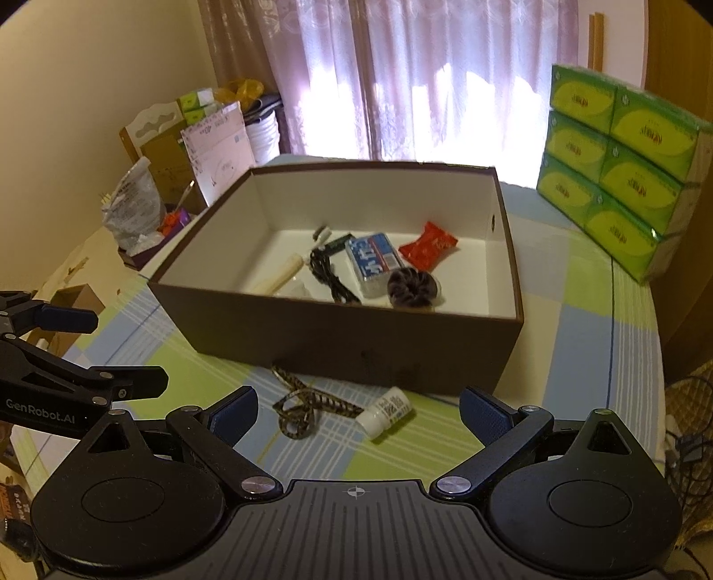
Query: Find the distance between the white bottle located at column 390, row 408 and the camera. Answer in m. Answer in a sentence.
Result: The depth of the white bottle located at column 390, row 408 is 0.264m.
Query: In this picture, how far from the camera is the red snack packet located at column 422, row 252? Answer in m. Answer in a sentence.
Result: The z-distance from the camera to the red snack packet located at column 422, row 252 is 0.393m.
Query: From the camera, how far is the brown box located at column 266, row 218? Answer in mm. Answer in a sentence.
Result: The camera sees the brown box located at column 266, row 218 at a depth of 473mm.
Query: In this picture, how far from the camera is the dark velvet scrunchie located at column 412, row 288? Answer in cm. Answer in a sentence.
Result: The camera is separated from the dark velvet scrunchie located at column 412, row 288 by 34.3cm.
